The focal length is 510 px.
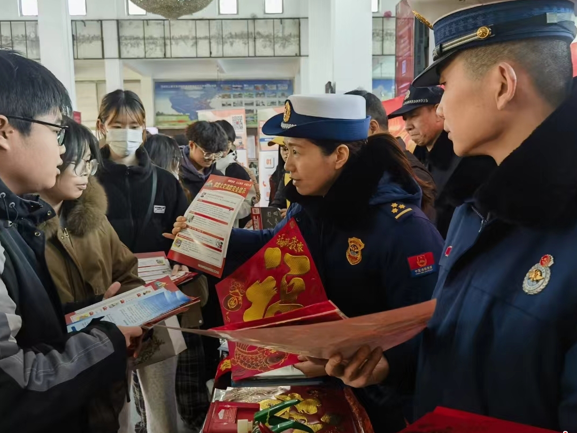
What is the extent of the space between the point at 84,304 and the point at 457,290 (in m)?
1.17

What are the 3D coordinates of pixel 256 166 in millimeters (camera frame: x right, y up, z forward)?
(-794, 1228, 12660)

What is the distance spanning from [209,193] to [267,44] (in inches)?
548

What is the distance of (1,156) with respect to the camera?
1230mm

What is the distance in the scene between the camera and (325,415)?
1429 millimetres

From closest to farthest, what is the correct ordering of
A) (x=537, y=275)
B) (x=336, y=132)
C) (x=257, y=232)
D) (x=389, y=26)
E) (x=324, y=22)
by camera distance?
1. (x=537, y=275)
2. (x=336, y=132)
3. (x=257, y=232)
4. (x=324, y=22)
5. (x=389, y=26)

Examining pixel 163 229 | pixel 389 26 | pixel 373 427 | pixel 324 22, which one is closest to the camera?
pixel 373 427

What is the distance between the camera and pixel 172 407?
2.54 m

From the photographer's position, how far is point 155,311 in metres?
1.37

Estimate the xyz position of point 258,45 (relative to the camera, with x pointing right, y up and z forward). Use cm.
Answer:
(-88, 502, 1504)

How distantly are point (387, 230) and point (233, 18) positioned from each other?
1462 centimetres

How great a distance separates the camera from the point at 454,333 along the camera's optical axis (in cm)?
100

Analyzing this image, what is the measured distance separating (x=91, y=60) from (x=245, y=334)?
15667 millimetres

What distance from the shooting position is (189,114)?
17.0 meters

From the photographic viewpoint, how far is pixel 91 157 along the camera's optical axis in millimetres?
2184

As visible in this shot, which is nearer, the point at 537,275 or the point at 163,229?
the point at 537,275

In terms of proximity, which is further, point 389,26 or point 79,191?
point 389,26

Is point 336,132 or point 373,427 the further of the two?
point 336,132

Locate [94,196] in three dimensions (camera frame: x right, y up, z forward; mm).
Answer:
(-823, 86, 2166)

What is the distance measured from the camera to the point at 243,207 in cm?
392

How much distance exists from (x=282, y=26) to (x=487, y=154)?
49.0 ft

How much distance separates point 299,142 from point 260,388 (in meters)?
0.89

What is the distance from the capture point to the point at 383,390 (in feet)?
4.85
